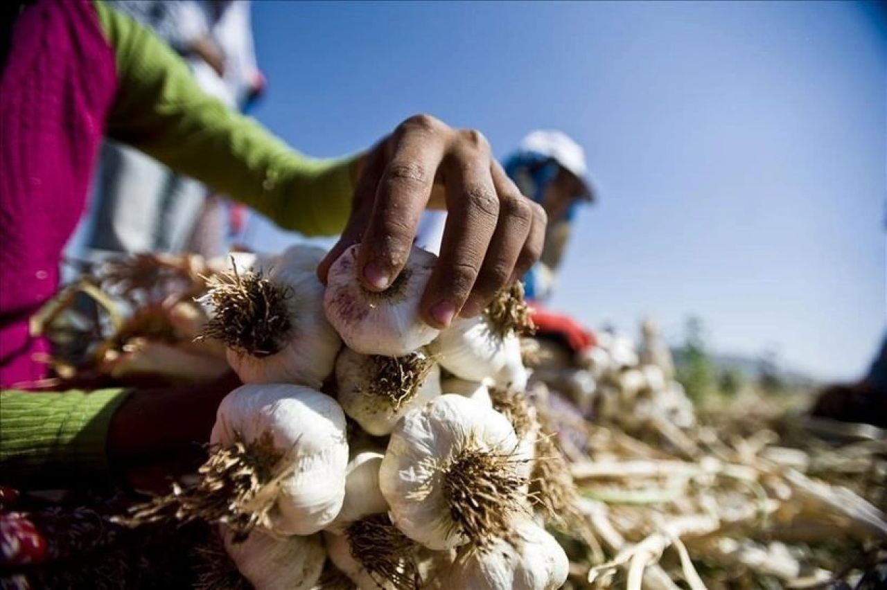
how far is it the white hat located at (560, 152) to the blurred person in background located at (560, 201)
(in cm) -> ~11.1 centimeters
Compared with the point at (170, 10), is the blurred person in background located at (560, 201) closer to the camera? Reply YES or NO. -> NO
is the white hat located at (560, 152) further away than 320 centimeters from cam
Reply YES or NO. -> NO
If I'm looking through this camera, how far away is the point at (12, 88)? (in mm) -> ~523 millimeters
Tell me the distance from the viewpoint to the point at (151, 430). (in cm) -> ~40.8 centimeters
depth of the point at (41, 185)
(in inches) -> ~21.1 inches
